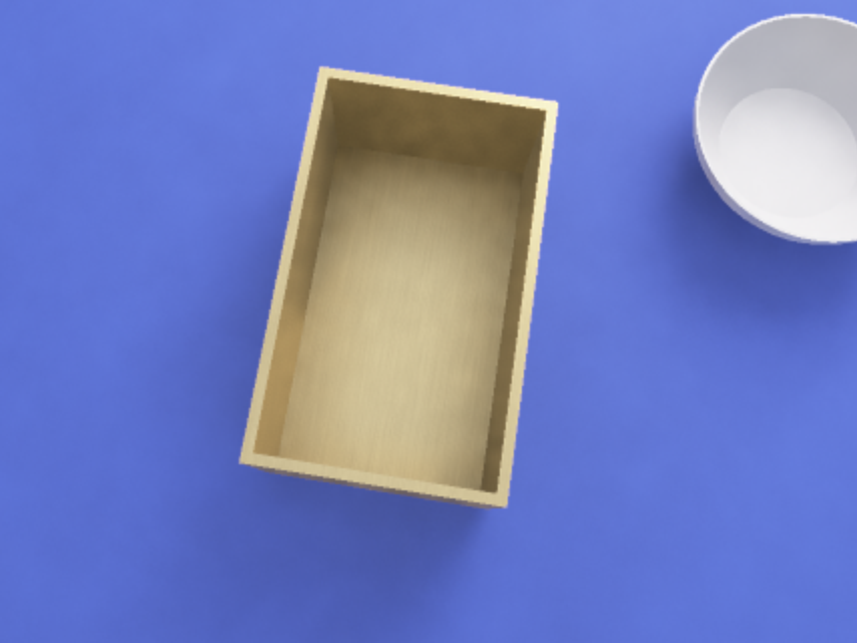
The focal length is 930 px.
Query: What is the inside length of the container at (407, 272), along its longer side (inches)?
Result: about 4.9 inches
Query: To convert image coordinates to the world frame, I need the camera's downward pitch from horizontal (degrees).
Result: about 78 deg
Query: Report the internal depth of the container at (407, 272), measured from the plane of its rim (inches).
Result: about 2.3 inches
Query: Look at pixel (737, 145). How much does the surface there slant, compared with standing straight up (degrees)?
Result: about 90 deg
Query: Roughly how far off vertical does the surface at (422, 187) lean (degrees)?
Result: about 90 deg
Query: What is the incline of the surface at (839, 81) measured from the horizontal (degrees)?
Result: about 47 deg
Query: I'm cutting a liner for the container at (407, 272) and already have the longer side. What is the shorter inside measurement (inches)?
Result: about 2.9 inches
